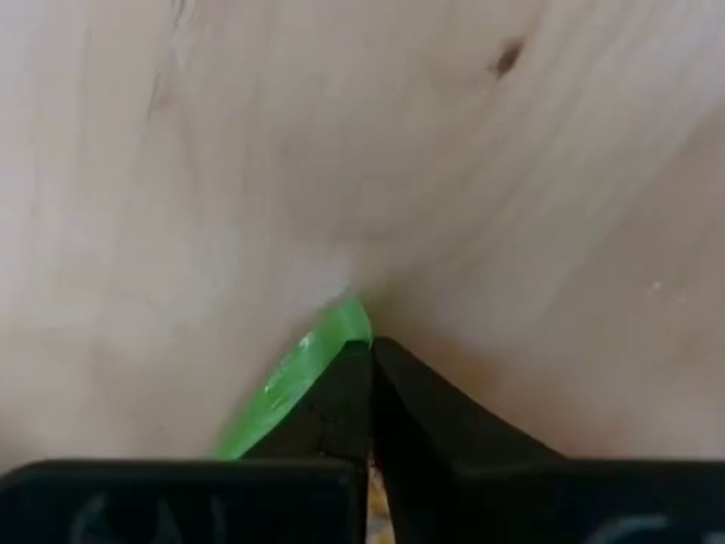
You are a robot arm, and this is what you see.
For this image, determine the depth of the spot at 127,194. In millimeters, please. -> Around 101mm.
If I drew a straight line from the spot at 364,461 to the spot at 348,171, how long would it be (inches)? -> About 2.2in, straight-line.
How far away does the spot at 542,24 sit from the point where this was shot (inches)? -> Roughly 3.2in.
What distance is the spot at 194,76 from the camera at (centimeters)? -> Somewhere near 8.9cm.
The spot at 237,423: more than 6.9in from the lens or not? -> nope
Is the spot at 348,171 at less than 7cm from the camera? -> nope
